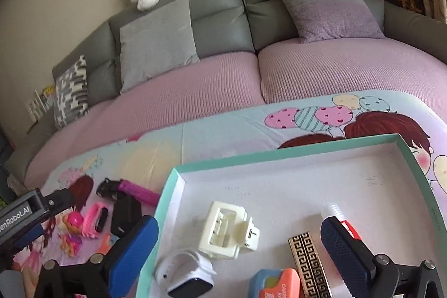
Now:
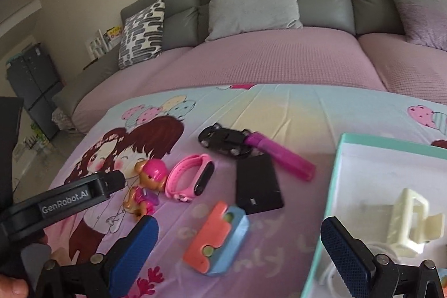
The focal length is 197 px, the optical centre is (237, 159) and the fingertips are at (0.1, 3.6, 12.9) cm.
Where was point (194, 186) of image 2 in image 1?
[94, 226]
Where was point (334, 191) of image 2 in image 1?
[167, 215]
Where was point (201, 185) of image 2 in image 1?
[100, 225]
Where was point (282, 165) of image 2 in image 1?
[143, 201]
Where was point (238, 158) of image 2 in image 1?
[117, 201]
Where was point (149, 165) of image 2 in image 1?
[70, 216]
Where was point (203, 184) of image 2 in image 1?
[102, 224]
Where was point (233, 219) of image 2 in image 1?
[112, 243]
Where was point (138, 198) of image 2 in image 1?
[68, 240]
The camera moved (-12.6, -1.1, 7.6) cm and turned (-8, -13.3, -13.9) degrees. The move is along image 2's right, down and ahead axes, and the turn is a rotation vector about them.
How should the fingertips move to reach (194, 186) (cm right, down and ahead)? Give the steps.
Match in image 1: (94, 226)
Lens distortion: too large to triangulate
Depth ≈ 20.7 cm
Right of the camera ≈ -4.7 cm
Down from the camera ≈ 2.9 cm
From the fingertips = (right, down, depth) - fingertips = (-4.7, 2.9, 20.7) - (0.1, 3.6, 12.9) = (-4.8, -0.7, 7.8) cm
Between the fingers? no
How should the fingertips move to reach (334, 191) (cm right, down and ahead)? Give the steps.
Match in image 1: (167, 215)
Lens distortion: too large to triangulate
Depth ≈ 16.8 cm
Right of the camera ≈ 9.1 cm
Down from the camera ≈ 3.0 cm
From the fingertips = (right, down, depth) - fingertips = (9.1, 3.0, 16.8) - (0.1, 3.6, 12.9) = (9.0, -0.6, 3.9) cm
Between the fingers? no
